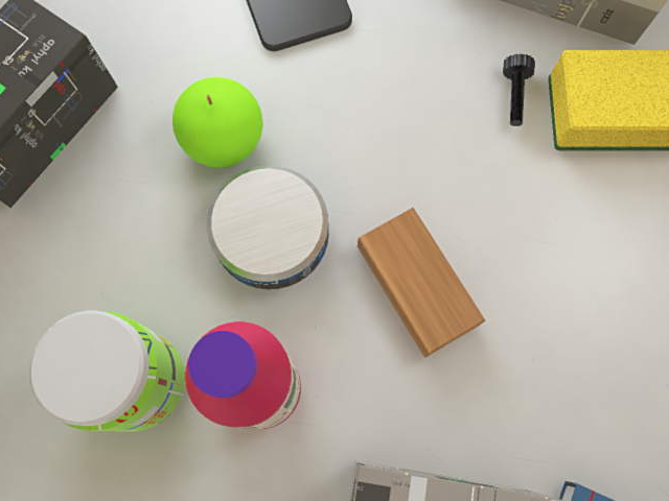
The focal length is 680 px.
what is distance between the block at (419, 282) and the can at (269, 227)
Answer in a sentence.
The block at (419, 282) and the can at (269, 227) are 111 mm apart.
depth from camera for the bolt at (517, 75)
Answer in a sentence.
The picture puts the bolt at (517, 75) at a depth of 523 mm.
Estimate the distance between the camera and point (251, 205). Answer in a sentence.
The range from the camera to point (251, 205) is 477 mm.
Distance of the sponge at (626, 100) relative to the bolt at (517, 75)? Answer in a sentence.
The direct distance between the bolt at (517, 75) and the sponge at (626, 100) works out to 81 mm.
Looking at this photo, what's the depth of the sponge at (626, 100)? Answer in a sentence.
The depth at the sponge at (626, 100) is 492 mm.
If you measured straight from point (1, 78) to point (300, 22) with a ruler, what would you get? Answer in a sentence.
Going straight from point (1, 78) to point (300, 22) covers 224 mm.
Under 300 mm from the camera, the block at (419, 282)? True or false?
false
